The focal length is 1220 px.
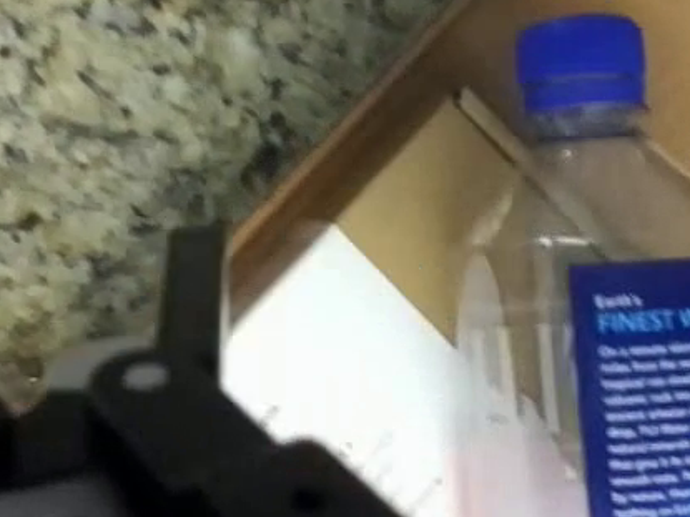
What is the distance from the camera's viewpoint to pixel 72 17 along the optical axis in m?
0.33

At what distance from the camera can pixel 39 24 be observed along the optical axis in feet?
1.08

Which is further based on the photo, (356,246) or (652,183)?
(356,246)

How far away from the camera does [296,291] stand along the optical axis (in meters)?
0.32

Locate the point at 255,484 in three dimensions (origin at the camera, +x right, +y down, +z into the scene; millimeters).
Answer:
(-7, 18, 98)

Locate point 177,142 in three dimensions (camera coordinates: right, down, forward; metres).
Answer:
(-0.047, -0.033, 0.338)

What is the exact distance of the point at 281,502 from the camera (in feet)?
0.31

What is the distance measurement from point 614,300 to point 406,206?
7.6 centimetres

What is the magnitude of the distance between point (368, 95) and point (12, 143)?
0.320 ft

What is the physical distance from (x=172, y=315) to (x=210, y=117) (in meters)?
0.21

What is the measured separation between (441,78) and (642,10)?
0.233ft

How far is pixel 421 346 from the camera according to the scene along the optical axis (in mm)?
326

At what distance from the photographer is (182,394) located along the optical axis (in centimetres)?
11.9

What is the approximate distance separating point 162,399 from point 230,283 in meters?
0.20

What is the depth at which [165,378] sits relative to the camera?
12.1 cm

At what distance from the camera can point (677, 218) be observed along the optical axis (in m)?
0.29

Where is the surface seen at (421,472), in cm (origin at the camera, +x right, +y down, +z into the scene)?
(1.9, 5.6, 32.6)

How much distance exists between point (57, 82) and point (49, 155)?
2.0 cm

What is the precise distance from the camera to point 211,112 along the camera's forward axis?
34.1 centimetres
